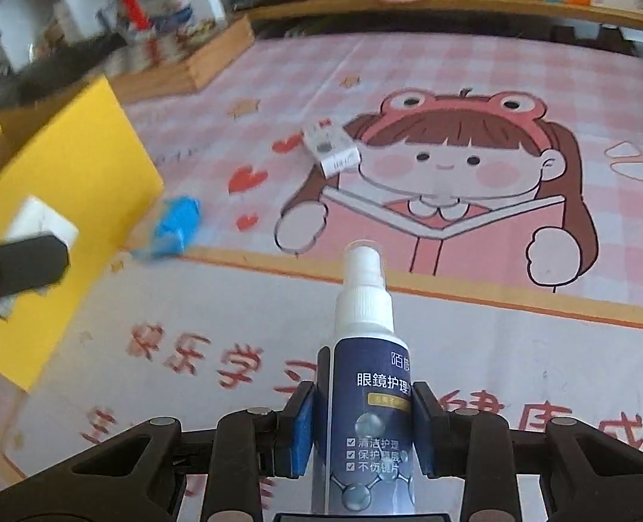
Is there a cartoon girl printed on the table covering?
Yes, there is one.
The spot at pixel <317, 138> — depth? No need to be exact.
33 centimetres
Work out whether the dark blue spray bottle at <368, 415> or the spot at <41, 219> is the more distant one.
the spot at <41, 219>
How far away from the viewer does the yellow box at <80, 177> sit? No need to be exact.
29 centimetres
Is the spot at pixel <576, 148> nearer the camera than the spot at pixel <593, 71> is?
yep
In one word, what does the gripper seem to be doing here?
Grasping
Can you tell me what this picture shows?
A black gripper holds a small white and navy bottle over a pink checked table covering with a cartoon girl and red Chinese characters, with a yellow object and other items nearby.
